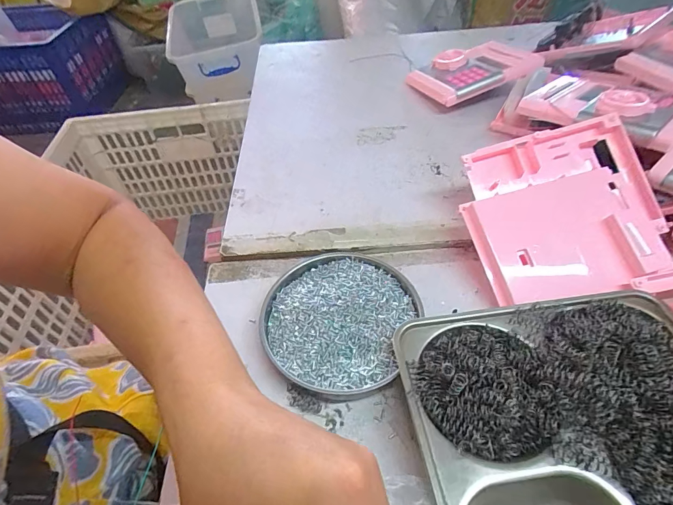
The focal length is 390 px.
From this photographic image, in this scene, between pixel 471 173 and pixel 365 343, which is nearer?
pixel 365 343

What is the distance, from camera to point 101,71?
204.2 centimetres

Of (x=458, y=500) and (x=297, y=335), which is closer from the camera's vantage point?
(x=458, y=500)

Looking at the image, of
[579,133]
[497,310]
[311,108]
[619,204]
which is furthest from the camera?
[311,108]

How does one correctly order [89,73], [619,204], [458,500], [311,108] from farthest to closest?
[89,73], [311,108], [619,204], [458,500]

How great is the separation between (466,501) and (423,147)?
41.6 cm

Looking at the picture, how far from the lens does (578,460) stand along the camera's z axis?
235 mm

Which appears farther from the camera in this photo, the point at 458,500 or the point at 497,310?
the point at 497,310

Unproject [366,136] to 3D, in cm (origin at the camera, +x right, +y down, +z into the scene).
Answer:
(4.3, -16.4, 55.0)

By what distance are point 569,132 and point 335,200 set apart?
25.3 cm

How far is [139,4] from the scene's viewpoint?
195.3 cm

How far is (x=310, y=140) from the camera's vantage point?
1.855ft

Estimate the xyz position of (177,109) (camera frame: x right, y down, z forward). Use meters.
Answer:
(-0.486, -0.436, 1.183)

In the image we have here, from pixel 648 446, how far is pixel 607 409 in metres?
0.028

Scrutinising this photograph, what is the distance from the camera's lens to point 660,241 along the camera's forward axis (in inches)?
14.40

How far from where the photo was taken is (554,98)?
19.22 inches

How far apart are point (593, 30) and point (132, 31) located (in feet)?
7.104

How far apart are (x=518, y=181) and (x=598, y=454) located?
0.835ft

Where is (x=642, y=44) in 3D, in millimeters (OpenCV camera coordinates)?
(418, -284, 530)

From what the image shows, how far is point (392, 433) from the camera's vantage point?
28.7 centimetres

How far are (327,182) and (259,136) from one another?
0.165 m

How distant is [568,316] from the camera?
0.983 ft

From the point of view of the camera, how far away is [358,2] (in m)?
1.614
